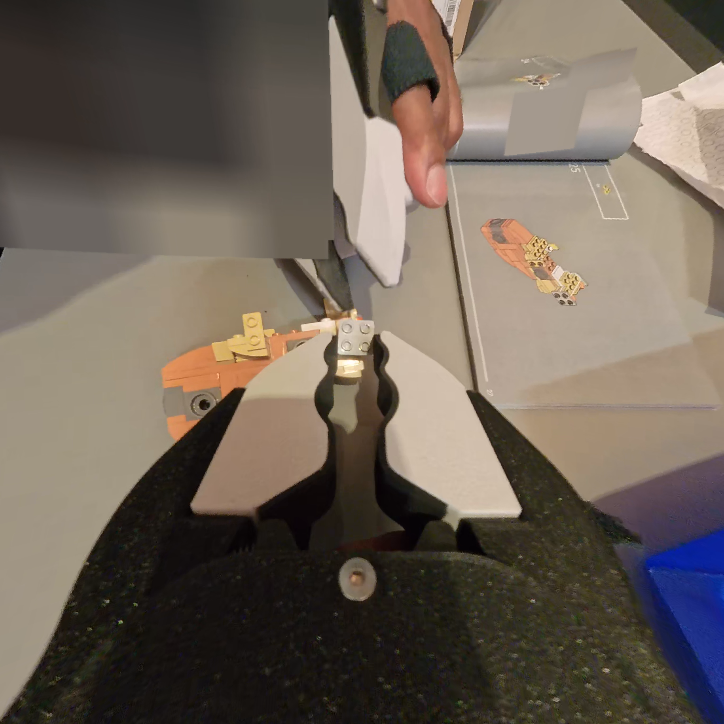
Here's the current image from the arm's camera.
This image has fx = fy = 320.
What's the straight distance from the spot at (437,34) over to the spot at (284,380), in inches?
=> roughly 6.6 inches
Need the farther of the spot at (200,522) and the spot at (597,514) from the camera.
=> the spot at (597,514)
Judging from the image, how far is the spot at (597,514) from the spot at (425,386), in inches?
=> roughly 4.7 inches
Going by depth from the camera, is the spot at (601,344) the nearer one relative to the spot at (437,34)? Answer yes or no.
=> no
